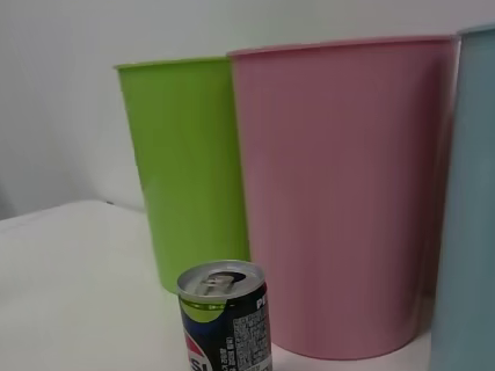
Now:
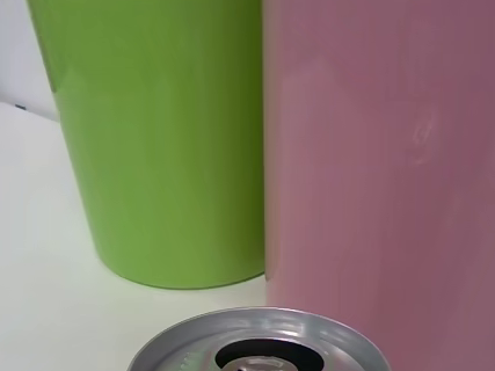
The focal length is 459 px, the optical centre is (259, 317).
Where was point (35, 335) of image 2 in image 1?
[123, 320]
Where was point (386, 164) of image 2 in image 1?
[283, 209]
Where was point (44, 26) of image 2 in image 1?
[141, 157]
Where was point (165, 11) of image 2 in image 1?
[199, 149]
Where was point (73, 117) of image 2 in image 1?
[152, 201]
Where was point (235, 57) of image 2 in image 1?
[235, 168]
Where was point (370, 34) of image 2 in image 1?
[269, 160]
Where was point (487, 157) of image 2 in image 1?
[318, 203]
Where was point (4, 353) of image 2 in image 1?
[106, 327]
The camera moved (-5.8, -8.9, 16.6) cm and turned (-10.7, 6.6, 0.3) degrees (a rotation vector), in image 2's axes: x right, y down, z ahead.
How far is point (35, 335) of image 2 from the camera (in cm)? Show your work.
In image 1: (123, 320)
Lens distortion: small
With the camera's turn undone = (123, 320) rotated by (10.7, -6.6, -0.3) degrees = (60, 232)
Parallax in y = 232 - 335 = -103 px
Pixels from centre = 232 - 317 = -85 px
Depth = (focal length × move down - pixels from centre × move ahead) / parallax = (459 × (-8.9) - (-85) × 16.6) / (-103) = (-4085.1 - (-1411)) / (-103) = -2674.1 / (-103) = 26.0 cm
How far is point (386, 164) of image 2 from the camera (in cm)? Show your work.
In image 1: (283, 209)
Lens distortion: small
With the camera's turn undone = (283, 209) rotated by (10.7, -6.6, -0.3) degrees = (229, 113)
Parallax in x = 229 - 386 = -157 px
Pixels from centre = 229 - 259 = -30 px
Depth = (focal length × move right - pixels from centre × move ahead) / parallax = (459 × (-5.8) - (-30) × 16.6) / (-157) = (-2662.2 - (-498)) / (-157) = -2164.2 / (-157) = 13.8 cm
